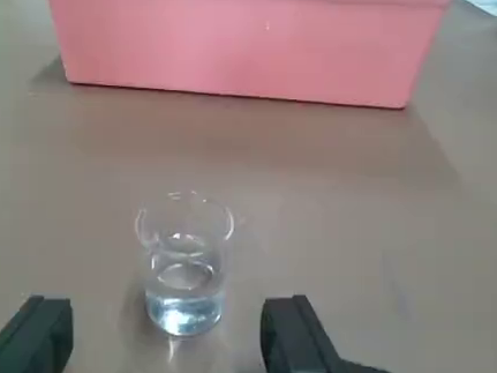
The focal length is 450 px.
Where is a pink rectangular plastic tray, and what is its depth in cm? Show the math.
Location: (262, 17)
Opposite edges: (49, 1), (436, 28)
Apparent span = sqrt((436 - 49)**2 + (28 - 1)**2) = 388 px
Actual span ~ 29.9 cm
Depth = focal length * actual span / apparent span = 450 * 29.9 / 388 = 34.7 cm
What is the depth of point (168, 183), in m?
0.278
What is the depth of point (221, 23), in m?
0.348
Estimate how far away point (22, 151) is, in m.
0.304
